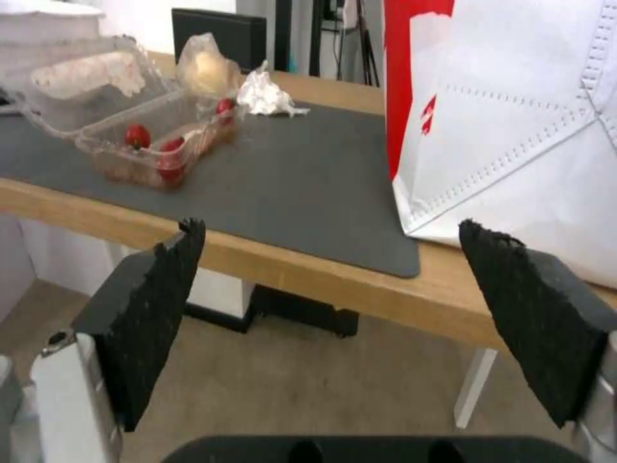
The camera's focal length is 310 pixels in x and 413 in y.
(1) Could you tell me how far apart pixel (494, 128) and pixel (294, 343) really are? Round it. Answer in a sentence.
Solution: It comes to 114 cm.
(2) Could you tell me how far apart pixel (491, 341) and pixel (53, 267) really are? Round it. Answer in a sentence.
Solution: It comes to 167 cm.
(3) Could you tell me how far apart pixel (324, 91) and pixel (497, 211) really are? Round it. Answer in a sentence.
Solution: It comes to 52 cm.
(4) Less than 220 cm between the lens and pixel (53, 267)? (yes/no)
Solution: yes
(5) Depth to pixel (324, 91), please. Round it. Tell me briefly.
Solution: Roughly 70 cm from the viewpoint.
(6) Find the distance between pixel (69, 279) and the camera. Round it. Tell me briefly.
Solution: 133 cm or so.
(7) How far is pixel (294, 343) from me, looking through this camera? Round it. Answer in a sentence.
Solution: I'd say 127 cm.
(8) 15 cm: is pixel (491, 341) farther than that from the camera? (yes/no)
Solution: yes
